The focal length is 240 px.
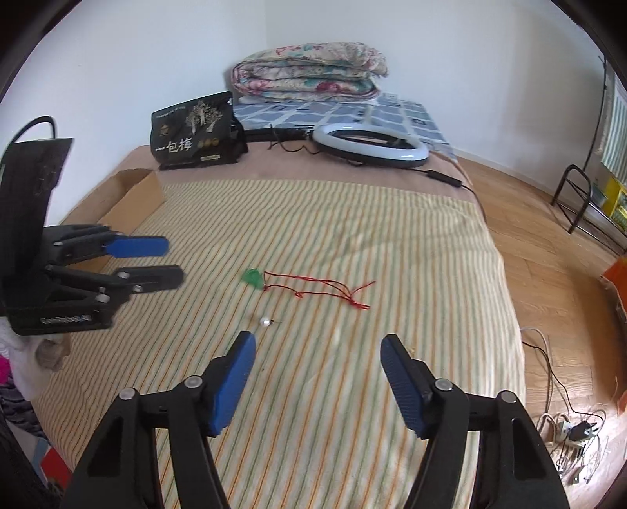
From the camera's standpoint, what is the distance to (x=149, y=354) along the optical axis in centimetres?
18.2

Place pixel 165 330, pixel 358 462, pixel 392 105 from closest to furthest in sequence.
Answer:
pixel 358 462 → pixel 165 330 → pixel 392 105

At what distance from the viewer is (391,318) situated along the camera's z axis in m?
0.206

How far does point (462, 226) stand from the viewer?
28.5cm

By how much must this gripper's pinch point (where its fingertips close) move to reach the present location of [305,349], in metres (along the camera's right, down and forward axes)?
(-0.009, 0.027, 0.062)

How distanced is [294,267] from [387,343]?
15.9 centimetres

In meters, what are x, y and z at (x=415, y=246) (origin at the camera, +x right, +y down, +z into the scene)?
(0.116, -0.029, 0.260)

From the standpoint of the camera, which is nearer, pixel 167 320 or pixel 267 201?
pixel 167 320

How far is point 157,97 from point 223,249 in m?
0.858

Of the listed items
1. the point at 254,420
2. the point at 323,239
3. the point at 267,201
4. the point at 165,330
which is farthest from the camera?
the point at 267,201

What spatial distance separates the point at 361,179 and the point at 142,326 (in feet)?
1.227

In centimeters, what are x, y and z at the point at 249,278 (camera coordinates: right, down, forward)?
(-6.6, 0.7, 23.9)

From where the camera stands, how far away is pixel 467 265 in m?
0.241

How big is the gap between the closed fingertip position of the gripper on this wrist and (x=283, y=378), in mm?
70

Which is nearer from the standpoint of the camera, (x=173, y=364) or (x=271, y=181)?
(x=173, y=364)

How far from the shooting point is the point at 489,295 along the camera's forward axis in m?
0.217

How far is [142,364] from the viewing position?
175 mm

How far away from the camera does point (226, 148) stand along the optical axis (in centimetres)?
41.0

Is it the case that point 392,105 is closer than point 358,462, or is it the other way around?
point 358,462

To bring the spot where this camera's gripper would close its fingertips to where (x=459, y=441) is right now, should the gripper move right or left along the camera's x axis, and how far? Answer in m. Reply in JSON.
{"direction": "right", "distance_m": 0.037}

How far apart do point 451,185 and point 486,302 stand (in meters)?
0.260

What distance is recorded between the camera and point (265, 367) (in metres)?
0.181

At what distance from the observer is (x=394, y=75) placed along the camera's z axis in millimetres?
1045

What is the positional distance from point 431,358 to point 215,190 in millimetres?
379

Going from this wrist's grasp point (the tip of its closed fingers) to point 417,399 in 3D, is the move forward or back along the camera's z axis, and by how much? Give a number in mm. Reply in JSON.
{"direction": "back", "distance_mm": 63}

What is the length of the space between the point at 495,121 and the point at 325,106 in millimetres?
1172

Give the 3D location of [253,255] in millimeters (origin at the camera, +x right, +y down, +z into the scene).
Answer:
(-68, -19, 259)
